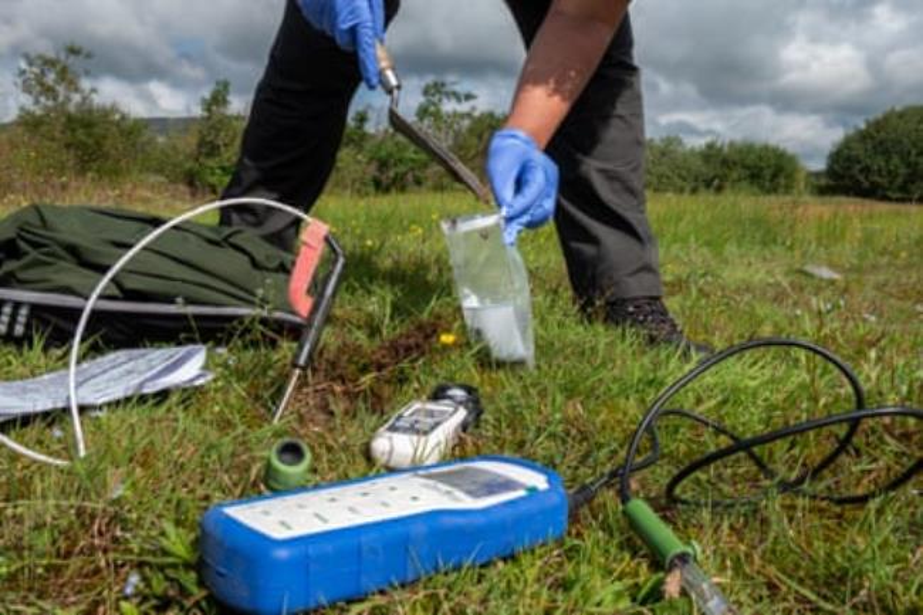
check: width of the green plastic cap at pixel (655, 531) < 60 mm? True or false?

True.

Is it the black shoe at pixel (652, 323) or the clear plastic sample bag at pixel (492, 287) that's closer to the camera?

The clear plastic sample bag.

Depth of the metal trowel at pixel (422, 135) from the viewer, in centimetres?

182.3 cm.

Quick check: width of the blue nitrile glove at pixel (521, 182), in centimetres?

8.9 cm.

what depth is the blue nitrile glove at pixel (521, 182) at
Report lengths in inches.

67.4 in.

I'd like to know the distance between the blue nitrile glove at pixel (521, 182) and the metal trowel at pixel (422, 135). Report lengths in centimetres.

19.1 cm.

